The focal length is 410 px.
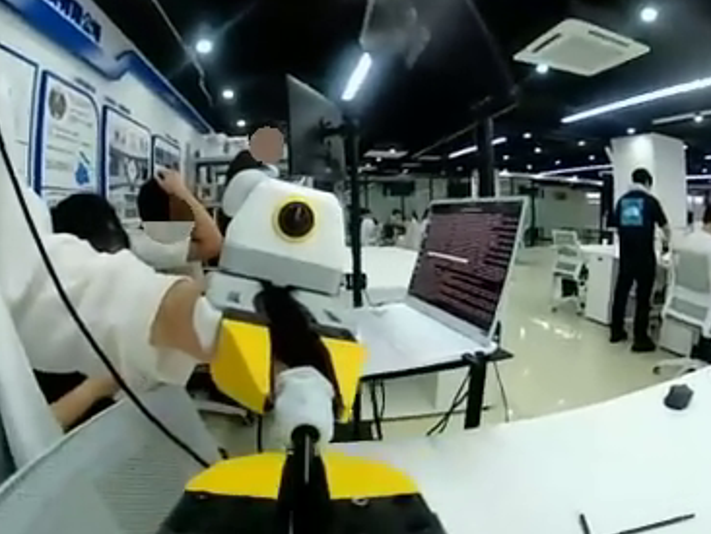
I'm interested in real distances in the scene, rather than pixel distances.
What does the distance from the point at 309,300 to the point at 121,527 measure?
0.211 metres

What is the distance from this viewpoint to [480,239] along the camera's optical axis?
72.1 centimetres

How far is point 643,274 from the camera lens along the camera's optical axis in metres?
3.033

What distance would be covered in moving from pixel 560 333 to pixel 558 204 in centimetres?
251.4

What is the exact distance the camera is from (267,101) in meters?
4.915

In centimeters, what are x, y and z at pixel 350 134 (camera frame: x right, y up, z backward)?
(-1.4, 59.5, -178.8)

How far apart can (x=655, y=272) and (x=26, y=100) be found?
15.497 ft

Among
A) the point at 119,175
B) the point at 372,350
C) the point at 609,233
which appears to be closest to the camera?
the point at 372,350

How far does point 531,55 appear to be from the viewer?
3085 mm

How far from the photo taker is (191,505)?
0.072 metres

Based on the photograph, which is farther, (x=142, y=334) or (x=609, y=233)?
(x=609, y=233)

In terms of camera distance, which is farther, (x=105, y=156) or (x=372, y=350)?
(x=105, y=156)

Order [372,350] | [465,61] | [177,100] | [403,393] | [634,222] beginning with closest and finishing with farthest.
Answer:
[465,61] < [372,350] < [403,393] < [634,222] < [177,100]

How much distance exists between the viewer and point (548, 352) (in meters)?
3.291

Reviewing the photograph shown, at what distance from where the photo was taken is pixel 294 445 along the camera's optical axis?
0.116 m

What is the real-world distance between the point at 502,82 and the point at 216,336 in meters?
0.469

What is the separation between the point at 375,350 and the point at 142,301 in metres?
0.427

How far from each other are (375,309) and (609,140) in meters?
6.333

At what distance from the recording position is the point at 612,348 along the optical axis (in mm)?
3238

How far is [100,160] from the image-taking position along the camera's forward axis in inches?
91.02

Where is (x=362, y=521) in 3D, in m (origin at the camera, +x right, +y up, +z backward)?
(0.003, -0.053, -0.074)

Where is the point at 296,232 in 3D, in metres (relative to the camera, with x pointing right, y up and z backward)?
(-0.037, 0.022, -0.254)

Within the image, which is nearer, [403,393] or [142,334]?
[142,334]
